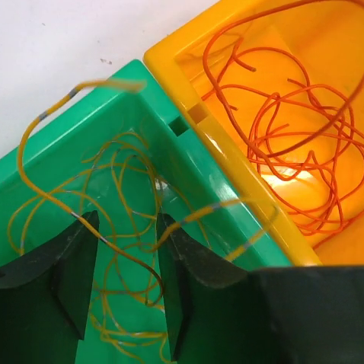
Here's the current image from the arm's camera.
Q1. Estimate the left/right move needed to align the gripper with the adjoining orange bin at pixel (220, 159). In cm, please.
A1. 4.1 centimetres right

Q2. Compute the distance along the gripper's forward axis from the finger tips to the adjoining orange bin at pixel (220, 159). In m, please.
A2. 0.007 metres

